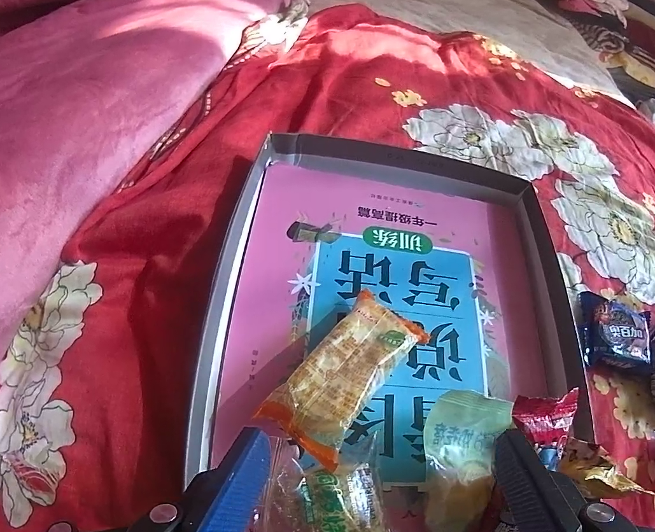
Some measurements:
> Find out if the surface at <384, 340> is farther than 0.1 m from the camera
yes
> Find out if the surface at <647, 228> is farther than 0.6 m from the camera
no
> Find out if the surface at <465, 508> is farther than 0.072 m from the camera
yes
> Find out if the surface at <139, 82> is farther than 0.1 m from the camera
yes
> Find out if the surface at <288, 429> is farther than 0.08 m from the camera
yes
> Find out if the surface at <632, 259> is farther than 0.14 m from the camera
yes
